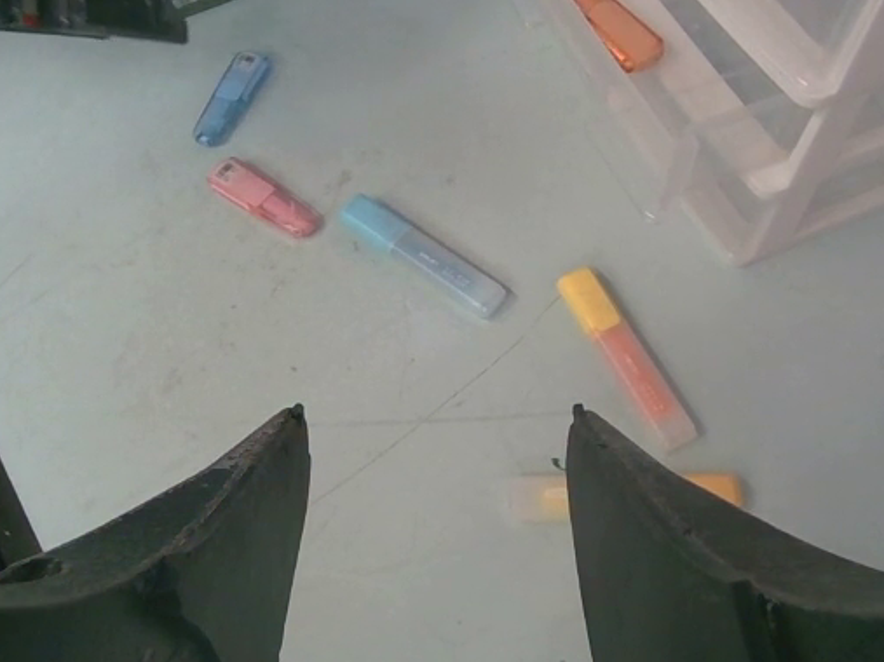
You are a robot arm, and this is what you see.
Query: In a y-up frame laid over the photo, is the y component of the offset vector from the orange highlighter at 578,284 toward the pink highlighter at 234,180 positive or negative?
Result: Positive
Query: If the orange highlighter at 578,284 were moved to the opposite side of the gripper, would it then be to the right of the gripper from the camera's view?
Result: No
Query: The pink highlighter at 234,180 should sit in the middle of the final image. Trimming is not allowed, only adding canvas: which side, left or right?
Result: Left
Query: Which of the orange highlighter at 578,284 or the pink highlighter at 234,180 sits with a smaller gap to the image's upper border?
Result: The pink highlighter
